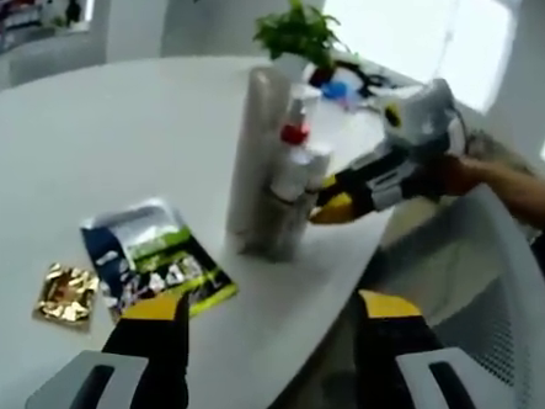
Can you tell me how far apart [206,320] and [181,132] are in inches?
14.27

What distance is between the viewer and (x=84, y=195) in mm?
274

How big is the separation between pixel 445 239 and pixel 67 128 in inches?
25.23

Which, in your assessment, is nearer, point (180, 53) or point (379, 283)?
point (379, 283)

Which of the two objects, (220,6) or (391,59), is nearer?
(391,59)

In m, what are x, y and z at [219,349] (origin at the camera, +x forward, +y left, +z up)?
(0.189, 0.042, -0.119)

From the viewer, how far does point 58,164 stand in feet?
0.989

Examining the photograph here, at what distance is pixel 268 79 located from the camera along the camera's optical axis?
167 mm

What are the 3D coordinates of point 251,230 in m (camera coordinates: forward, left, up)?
(0.251, 0.020, -0.026)

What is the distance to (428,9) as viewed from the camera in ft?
4.550

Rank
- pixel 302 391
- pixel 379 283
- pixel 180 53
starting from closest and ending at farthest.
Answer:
pixel 302 391
pixel 379 283
pixel 180 53

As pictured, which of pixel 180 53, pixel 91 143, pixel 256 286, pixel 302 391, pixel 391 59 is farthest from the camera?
pixel 180 53

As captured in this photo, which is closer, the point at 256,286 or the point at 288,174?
the point at 288,174

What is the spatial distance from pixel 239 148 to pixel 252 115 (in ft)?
0.107

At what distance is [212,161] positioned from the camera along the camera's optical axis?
39.9cm

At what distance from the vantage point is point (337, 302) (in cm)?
25.1

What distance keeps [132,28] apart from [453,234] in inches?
115.80

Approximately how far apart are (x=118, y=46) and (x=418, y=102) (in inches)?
110.77

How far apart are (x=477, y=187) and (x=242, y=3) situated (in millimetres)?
2866

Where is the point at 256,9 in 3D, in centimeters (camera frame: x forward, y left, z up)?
(211.5, 14.3, 196.7)

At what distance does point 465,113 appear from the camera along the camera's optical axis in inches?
61.92

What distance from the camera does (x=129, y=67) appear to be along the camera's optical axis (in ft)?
2.622

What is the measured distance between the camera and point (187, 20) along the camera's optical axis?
2477 mm
